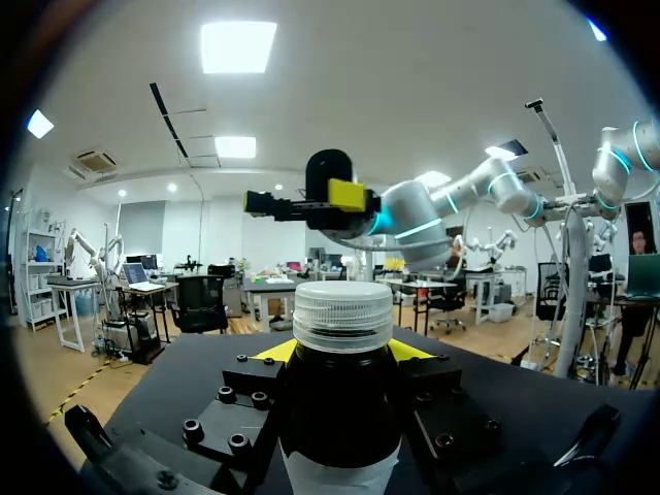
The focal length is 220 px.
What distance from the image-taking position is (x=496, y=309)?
9.057ft

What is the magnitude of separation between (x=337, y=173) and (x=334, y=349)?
25.3cm

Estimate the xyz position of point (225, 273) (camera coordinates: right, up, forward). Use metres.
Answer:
(-0.958, -0.159, 1.687)

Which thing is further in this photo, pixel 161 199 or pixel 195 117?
pixel 161 199

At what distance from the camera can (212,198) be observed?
2956mm

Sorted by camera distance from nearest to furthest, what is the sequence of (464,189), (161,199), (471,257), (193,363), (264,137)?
(193,363)
(464,189)
(264,137)
(161,199)
(471,257)

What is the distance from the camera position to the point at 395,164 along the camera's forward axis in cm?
259.6

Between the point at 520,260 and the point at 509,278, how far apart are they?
0.502 metres

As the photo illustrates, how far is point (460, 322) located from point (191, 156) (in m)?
4.166

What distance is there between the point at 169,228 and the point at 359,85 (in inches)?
128.38

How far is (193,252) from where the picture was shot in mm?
2832

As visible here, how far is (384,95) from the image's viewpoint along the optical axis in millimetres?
1394

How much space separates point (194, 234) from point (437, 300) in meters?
3.740

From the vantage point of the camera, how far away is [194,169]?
2.157 meters

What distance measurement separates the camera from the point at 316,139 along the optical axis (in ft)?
6.656

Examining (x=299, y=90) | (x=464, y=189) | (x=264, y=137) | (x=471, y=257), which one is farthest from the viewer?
(x=471, y=257)

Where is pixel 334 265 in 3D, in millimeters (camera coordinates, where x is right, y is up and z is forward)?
(-58, -191, 4044)

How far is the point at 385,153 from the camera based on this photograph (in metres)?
2.338

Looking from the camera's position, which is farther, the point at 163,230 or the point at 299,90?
the point at 163,230

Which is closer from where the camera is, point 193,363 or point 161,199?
point 193,363

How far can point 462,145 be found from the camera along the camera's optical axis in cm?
201.2

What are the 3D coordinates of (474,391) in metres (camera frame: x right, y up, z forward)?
(0.214, -0.213, 0.242)

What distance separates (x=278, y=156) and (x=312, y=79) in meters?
1.192
